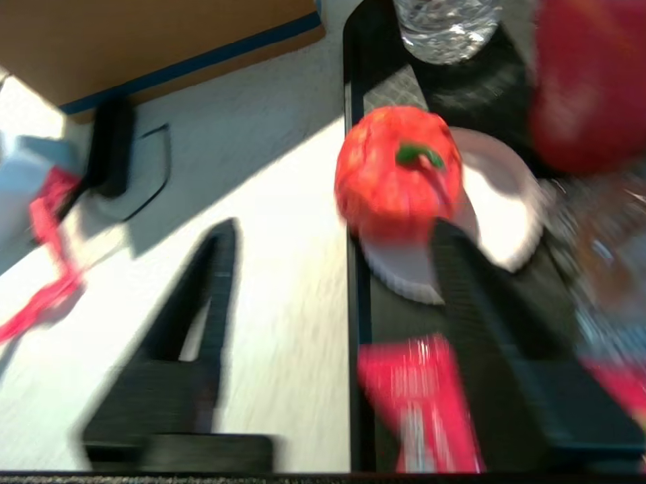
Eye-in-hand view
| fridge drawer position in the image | Not in the image. |
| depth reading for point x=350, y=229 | 0.304 m. |
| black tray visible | 1. |
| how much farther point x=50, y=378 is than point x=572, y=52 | 0.153 m. |
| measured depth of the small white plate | 0.272 m. |
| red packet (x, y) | x=419, y=396 |
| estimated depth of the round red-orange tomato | 0.258 m. |
